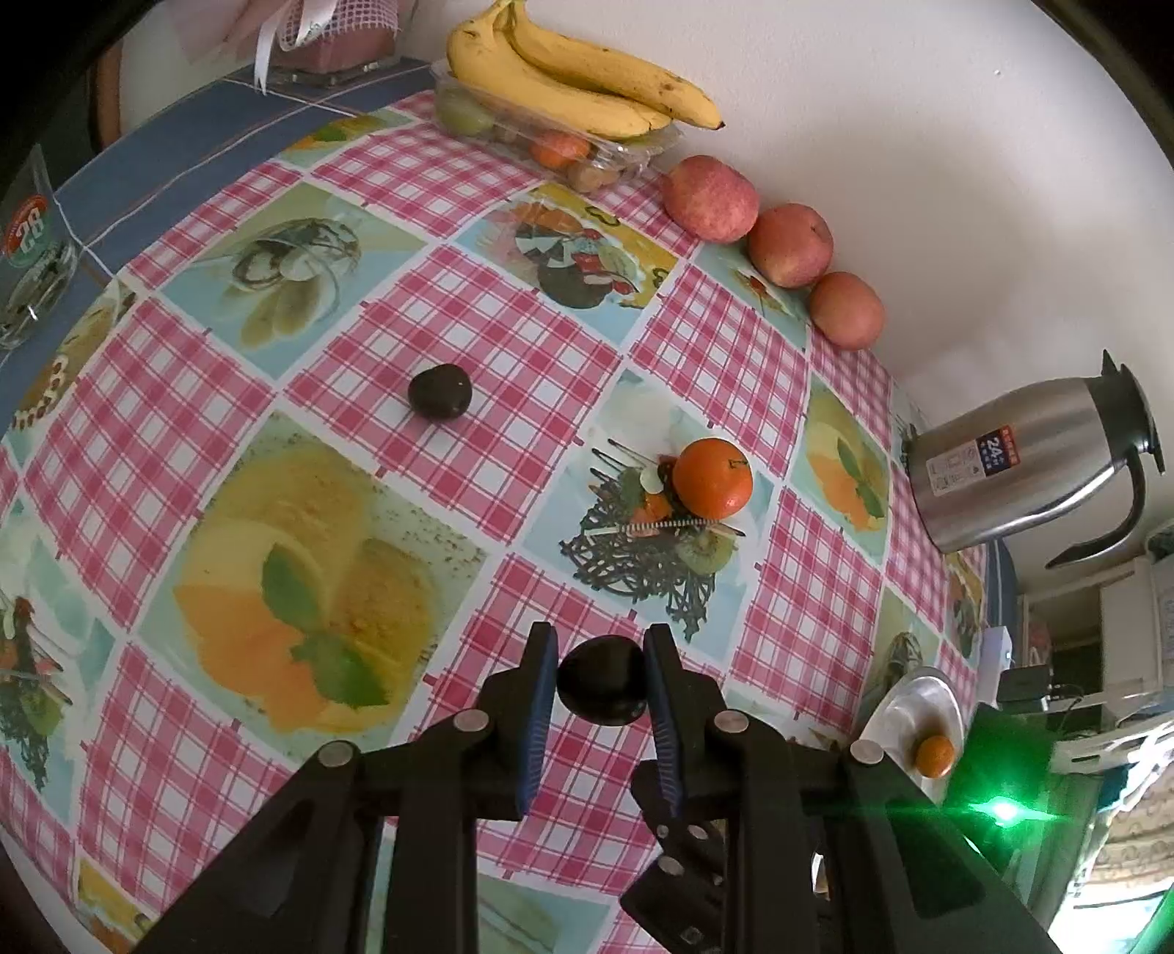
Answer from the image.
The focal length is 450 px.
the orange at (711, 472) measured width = 3.9 centimetres
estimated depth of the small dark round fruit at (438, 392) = 17.0 centimetres
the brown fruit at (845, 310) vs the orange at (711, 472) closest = the orange
